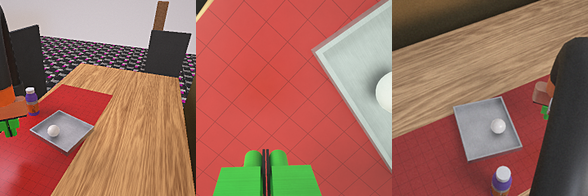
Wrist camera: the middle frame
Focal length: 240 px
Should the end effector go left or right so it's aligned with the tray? Right
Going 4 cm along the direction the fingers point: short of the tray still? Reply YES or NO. YES
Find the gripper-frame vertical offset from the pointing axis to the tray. Up: 7.4 cm
